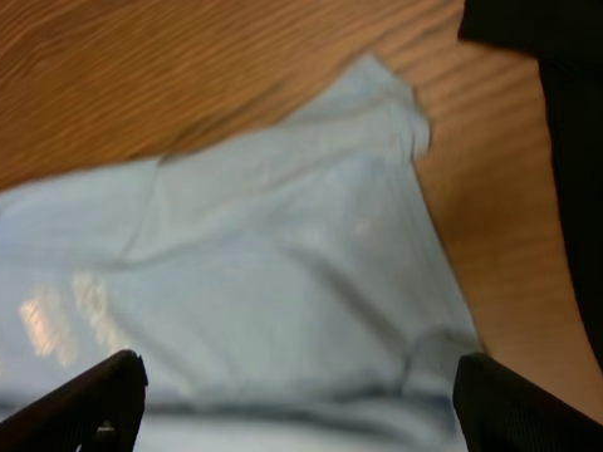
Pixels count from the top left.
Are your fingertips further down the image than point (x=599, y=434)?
no

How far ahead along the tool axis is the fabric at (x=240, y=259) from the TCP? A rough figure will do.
about 152 millimeters

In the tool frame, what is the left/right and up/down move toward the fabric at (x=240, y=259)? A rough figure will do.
left by 38 millimeters; down by 55 millimeters

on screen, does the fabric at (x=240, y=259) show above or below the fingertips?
above

